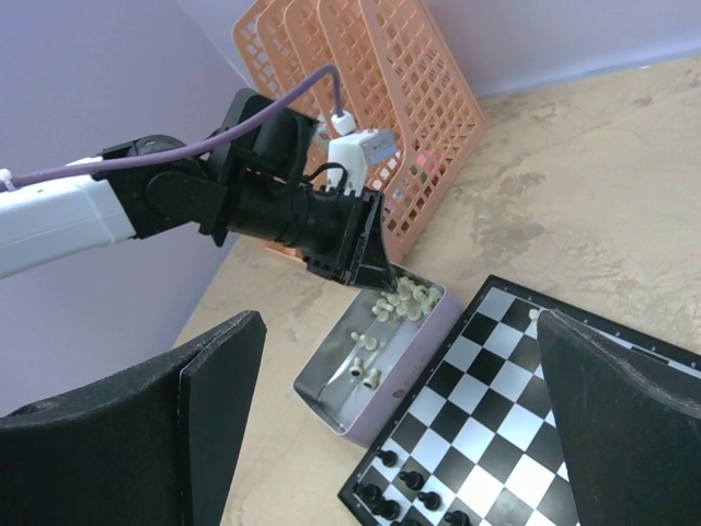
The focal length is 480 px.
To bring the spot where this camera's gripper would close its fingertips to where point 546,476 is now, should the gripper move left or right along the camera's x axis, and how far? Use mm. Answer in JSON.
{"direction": "right", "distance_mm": 144}

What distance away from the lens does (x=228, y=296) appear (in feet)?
2.825

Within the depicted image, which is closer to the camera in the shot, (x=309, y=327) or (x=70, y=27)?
(x=309, y=327)

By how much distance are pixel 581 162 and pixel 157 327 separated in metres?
0.740

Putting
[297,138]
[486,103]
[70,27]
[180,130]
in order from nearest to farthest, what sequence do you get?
[297,138] < [486,103] < [70,27] < [180,130]

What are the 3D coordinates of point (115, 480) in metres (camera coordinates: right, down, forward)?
(-0.036, 0.034, 0.077)

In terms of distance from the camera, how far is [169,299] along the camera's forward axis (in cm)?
89.5

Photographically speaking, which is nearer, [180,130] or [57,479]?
[57,479]

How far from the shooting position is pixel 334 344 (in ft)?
1.895

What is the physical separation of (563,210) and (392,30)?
298mm

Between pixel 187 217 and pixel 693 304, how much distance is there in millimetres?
431

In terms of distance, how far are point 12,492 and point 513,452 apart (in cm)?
40.4

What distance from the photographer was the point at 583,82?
62.8 cm

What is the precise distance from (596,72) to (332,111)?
0.386 m

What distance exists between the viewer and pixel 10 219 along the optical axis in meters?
0.343

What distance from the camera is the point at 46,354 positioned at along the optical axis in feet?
2.514

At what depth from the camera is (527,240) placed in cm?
53.4

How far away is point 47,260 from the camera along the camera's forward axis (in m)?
0.363

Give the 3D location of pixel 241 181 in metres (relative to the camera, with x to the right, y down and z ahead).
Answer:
(-0.087, -0.066, 0.399)

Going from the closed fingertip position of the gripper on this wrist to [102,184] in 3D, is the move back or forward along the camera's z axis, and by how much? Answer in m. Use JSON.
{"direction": "forward", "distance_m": 0.204}

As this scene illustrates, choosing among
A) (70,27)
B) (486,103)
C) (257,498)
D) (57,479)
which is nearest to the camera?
(57,479)

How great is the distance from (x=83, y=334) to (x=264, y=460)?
1.327 ft

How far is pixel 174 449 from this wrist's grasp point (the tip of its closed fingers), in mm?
75

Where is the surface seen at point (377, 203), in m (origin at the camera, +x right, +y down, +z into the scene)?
(0.028, -0.059, 0.474)

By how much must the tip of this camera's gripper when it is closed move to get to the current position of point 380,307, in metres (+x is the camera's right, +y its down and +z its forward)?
(0.023, 0.038, 0.445)

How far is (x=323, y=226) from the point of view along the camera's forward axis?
1.486 ft
